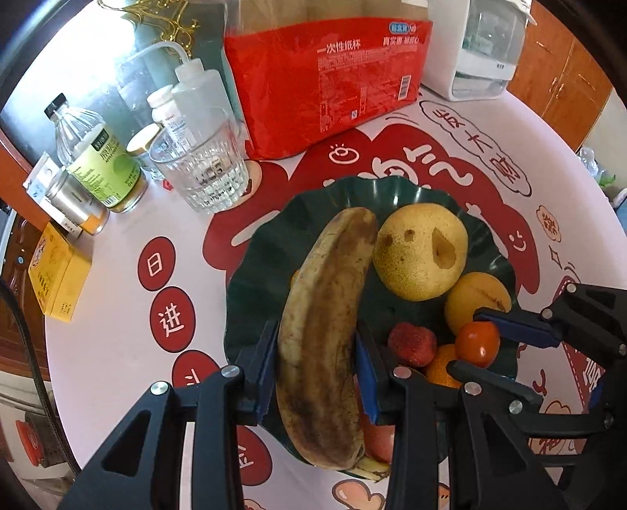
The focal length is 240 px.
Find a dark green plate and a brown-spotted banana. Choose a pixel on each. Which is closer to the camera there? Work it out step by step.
Dark green plate: pixel (258, 251), depth ~ 18.4 cm
Brown-spotted banana: pixel (329, 325), depth ~ 10.0 cm
Compare the depths: 10.0 < 18.4
Closer to the camera: brown-spotted banana
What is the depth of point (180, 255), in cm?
21.8
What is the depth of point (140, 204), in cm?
25.6
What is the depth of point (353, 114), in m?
0.240
